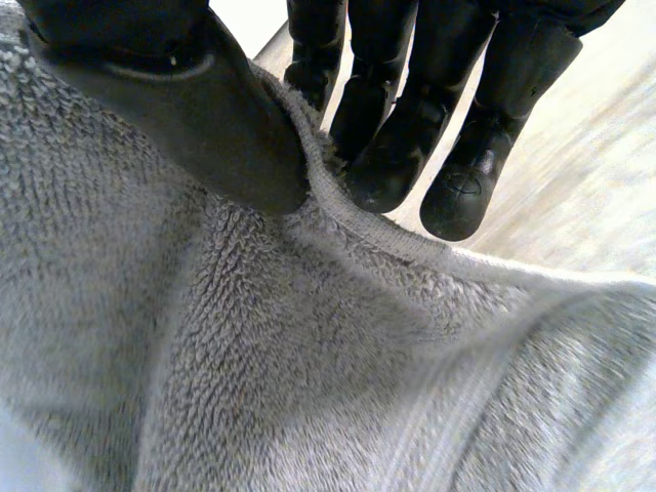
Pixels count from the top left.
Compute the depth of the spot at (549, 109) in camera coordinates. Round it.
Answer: 58 cm
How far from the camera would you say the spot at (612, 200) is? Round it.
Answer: 52 cm
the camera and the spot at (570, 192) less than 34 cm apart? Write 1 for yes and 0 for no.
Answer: 0
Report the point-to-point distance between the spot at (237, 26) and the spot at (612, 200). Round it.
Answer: 76 cm
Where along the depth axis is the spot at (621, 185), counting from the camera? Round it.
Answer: 52 cm
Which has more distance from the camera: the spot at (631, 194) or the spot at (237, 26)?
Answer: the spot at (237, 26)
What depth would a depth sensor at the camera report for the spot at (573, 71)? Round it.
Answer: 57 cm
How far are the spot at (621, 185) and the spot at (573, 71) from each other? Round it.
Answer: 18 cm
